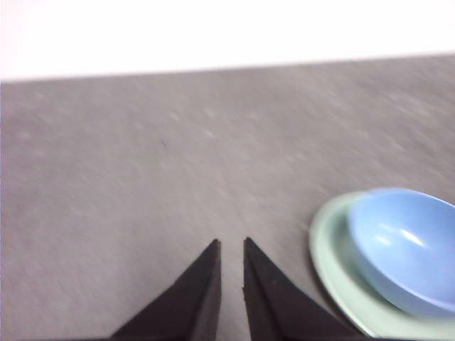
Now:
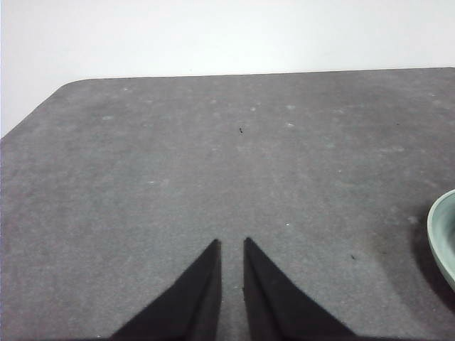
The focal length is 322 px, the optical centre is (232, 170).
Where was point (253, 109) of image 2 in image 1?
[175, 116]
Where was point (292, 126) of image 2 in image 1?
[212, 135]
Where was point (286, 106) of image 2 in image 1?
[206, 113]
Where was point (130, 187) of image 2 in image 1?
[59, 220]
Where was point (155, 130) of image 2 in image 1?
[77, 148]
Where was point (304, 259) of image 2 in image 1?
hidden
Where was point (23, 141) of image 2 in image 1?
out of view
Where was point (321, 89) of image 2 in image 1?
[238, 90]
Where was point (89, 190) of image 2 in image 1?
[17, 228]
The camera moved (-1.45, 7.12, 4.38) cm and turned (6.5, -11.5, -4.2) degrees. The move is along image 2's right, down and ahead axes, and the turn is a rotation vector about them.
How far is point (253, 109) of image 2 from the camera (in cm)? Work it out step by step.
Match in image 1: (175, 116)
Lens distortion: small
Corrected for the turn = (175, 116) rotated by (-6.5, 11.5, 4.2) degrees = (243, 152)
Parallax in y = 152 - 109 = 43 px
Pixels from centre = 152 - 170 = -18 px
Depth = (focal length * move down - pixels from centre * move ahead) / parallax = (322 * 7.12 - (-18) * 4.38) / 43 = (2292.64 - (-78.84)) / 43 = 2371.48 / 43 = 55.2 cm
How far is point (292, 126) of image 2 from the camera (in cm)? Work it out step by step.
Match in image 1: (212, 135)
Lens distortion: small
Corrected for the turn = (212, 135) rotated by (-6.5, 11.5, 4.2) degrees = (278, 173)
Parallax in y = 173 - 126 = 47 px
Pixels from centre = 173 - 170 = 3 px
Depth = (focal length * move down - pixels from centre * move ahead) / parallax = (322 * 7.12 - 3 * 4.38) / 47 = (2292.64 - 13.14) / 47 = 2279.5 / 47 = 48.5 cm
